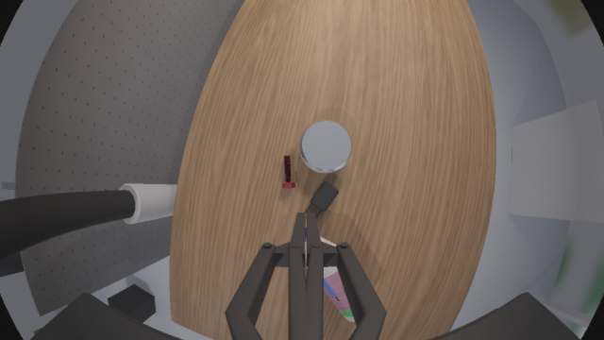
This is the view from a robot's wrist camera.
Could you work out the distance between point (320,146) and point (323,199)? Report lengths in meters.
About 0.08 meters
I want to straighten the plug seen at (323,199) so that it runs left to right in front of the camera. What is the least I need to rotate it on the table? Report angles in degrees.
About 54 degrees
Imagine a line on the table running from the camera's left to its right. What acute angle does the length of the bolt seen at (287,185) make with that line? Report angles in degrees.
About 86 degrees
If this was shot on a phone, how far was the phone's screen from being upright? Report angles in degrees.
About 86 degrees
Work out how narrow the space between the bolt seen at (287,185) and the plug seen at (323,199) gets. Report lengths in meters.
About 0.03 meters
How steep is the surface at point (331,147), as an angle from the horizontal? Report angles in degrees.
About 0 degrees
